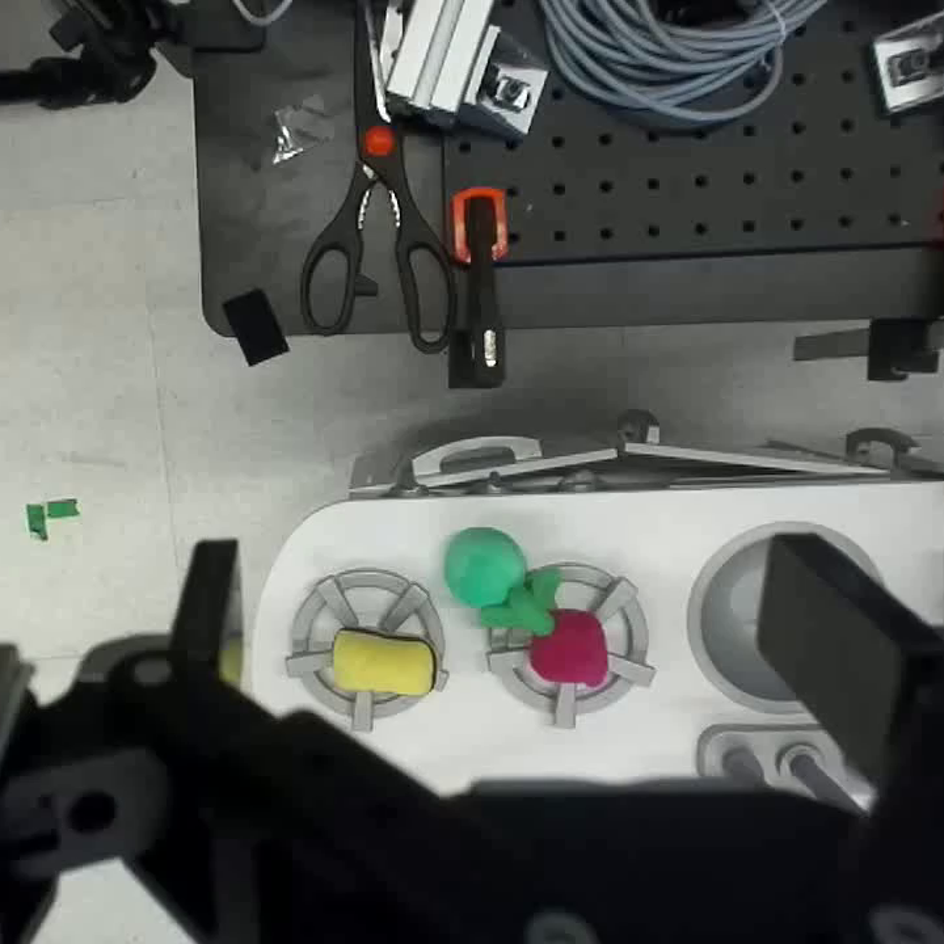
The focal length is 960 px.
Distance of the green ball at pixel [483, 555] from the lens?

31.4 in.

